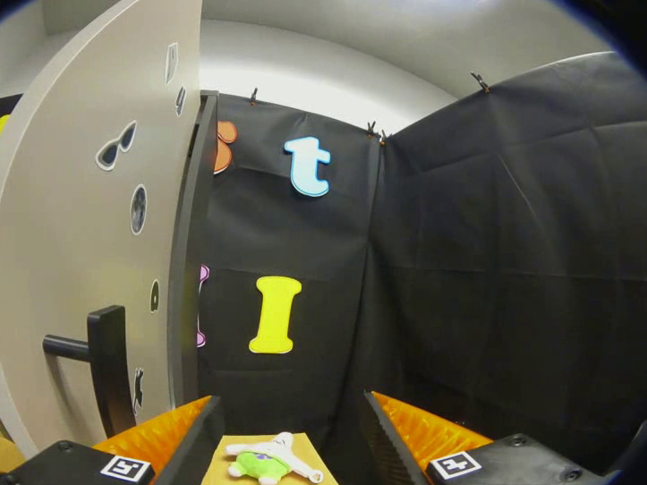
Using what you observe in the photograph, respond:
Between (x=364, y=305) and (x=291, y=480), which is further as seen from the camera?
(x=364, y=305)

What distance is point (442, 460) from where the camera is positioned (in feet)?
0.20

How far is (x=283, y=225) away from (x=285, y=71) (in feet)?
2.76

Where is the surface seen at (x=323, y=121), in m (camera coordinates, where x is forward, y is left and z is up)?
(1.152, -0.014, 0.599)

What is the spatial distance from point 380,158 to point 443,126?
40.7cm

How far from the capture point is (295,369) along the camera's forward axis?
106.3 cm

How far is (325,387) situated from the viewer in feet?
3.69

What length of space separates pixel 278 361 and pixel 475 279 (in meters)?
0.79

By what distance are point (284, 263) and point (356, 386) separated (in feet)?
2.23

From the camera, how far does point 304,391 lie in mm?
1081

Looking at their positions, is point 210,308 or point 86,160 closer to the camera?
point 86,160

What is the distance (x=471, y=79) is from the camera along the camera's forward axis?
1.37m

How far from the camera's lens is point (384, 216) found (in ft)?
3.80

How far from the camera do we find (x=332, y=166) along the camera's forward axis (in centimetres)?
115.5

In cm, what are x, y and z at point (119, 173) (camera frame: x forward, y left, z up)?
(14.9, 13.1, 5.6)

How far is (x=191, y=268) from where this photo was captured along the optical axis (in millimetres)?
471

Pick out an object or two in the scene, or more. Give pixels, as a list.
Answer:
- door (81, 253)

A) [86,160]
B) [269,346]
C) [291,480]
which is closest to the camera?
[86,160]
